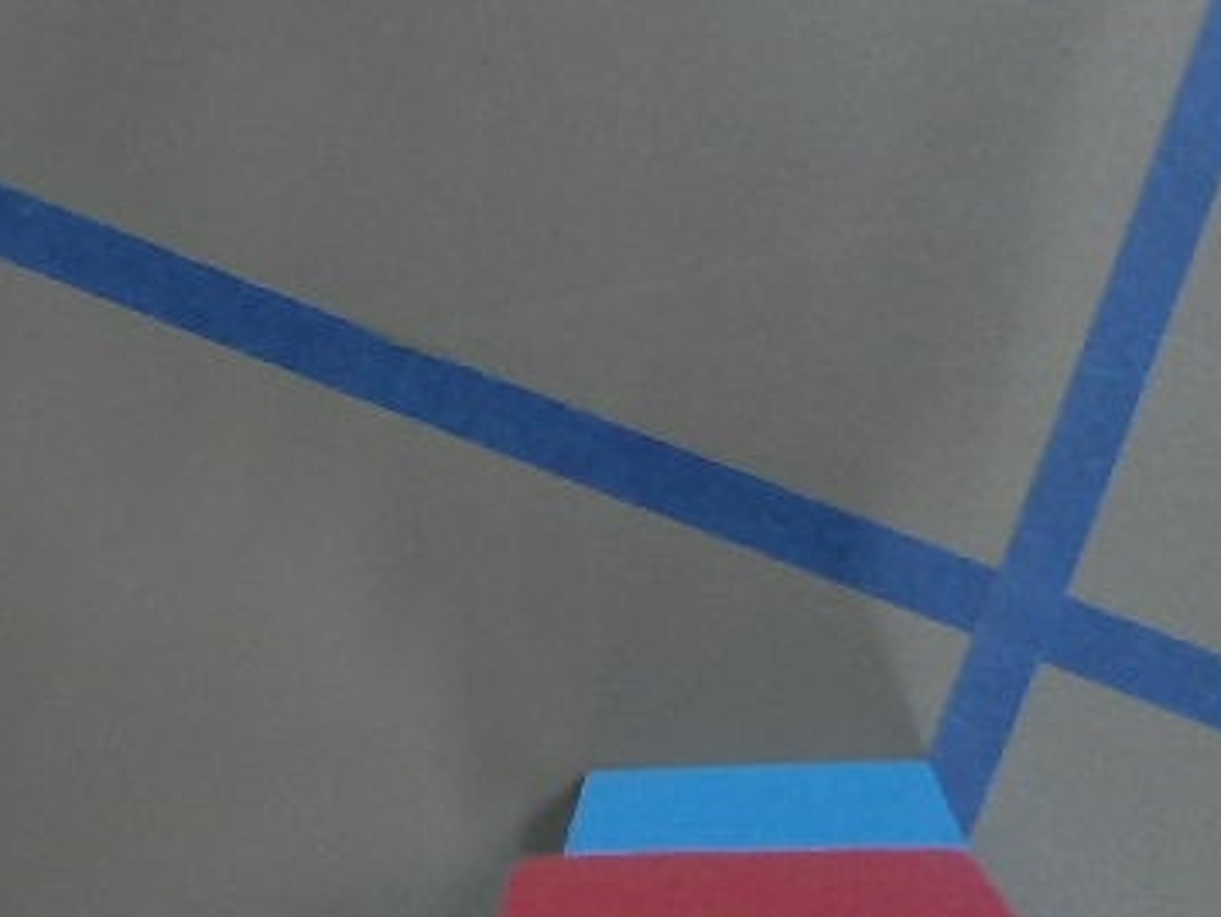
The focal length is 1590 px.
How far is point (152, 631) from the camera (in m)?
0.229
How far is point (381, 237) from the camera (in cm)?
22.6
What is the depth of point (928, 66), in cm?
22.2
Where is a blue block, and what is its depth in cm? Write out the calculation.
Pixel: (877, 802)
Edges: (575, 811), (944, 803)
Apparent span = √((944 − 575)² + (811 − 803)²) = 369 px
Physical span ≈ 4.9 cm
Distance from the camera = focal length × physical span / apparent span = 1590 × 4.9 / 369 = 21.1 cm
